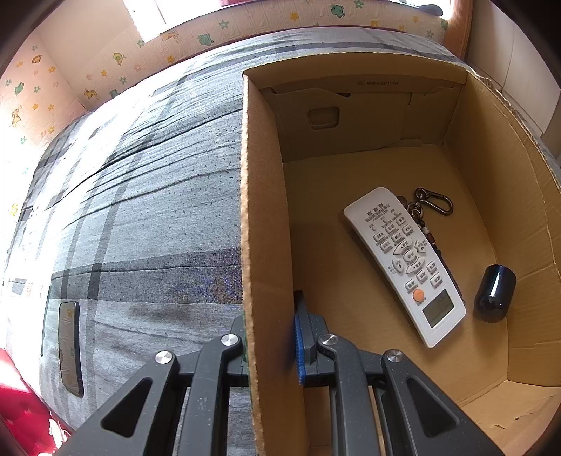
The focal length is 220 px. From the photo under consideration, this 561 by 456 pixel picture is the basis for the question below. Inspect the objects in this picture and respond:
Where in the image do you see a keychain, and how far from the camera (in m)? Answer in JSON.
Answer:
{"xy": [433, 205], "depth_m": 0.166}

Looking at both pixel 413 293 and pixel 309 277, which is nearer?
pixel 413 293

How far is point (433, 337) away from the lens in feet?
0.40

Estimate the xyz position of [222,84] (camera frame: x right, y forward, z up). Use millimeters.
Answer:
(-121, 380, 353)

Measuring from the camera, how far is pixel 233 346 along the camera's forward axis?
7.6cm

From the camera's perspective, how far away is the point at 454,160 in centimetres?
17.6

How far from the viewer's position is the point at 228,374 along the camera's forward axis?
0.217 feet

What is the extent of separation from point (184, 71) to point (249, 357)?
77.7 centimetres

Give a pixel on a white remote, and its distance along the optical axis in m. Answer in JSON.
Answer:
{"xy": [403, 260], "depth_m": 0.143}

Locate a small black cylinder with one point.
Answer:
(494,293)

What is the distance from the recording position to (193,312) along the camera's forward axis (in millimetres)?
181

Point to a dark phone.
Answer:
(70, 347)

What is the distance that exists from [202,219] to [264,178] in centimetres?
14.3

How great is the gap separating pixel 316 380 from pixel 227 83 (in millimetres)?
521

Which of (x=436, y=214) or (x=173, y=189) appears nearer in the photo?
(x=436, y=214)

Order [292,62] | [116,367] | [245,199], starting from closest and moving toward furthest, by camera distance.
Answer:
1. [245,199]
2. [292,62]
3. [116,367]

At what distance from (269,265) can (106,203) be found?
36.7 centimetres

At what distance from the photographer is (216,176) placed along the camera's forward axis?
0.25 metres

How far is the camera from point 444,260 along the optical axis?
0.15 metres

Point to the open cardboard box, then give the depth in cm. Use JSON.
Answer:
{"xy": [263, 210], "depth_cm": 9.4}

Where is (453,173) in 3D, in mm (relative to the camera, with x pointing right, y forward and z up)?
(204, 178, 79)

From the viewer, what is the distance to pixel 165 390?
51mm
